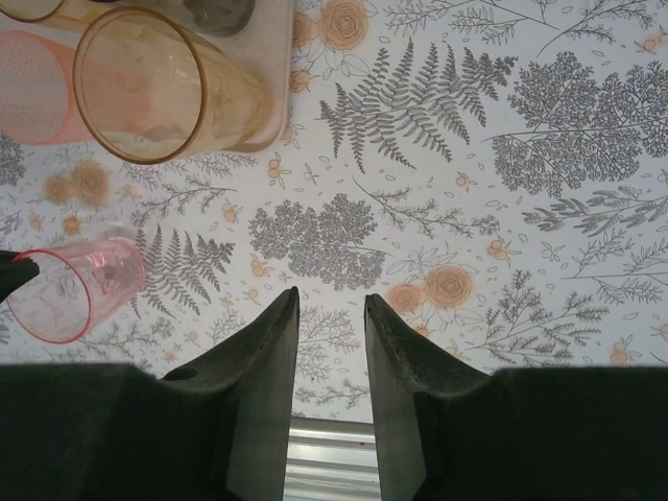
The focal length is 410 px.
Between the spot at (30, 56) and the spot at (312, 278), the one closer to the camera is the spot at (30, 56).
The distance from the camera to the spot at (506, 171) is 332 mm.
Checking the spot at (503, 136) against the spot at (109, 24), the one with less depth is the spot at (109, 24).
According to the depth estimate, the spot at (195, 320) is 429 mm from the camera.
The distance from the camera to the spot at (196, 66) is 225 mm.
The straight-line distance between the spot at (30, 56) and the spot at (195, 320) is 263 mm.
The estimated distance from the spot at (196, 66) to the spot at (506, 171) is 244 mm.
